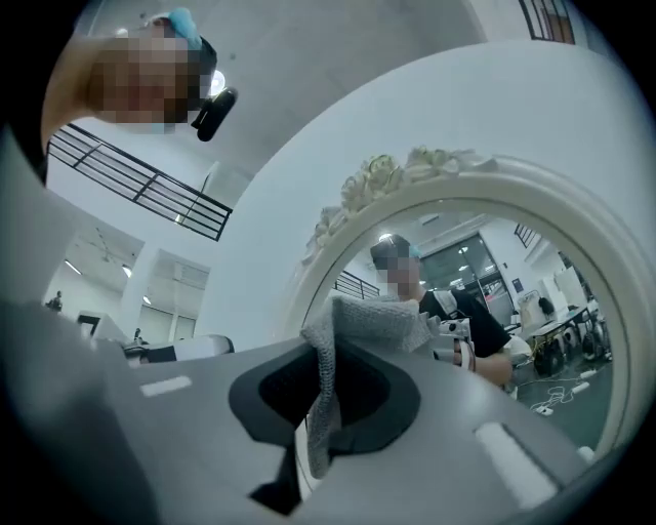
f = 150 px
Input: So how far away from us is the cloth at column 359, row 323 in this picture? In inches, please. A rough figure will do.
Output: ~4 inches
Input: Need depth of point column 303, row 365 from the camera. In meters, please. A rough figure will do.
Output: ~0.08 meters
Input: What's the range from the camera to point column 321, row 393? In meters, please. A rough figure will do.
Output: ~0.09 meters
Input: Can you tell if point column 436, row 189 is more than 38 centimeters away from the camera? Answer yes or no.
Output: no
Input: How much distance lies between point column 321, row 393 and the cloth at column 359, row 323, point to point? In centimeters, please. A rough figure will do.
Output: ~6 centimeters
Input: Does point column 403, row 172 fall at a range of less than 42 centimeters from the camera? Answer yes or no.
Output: yes
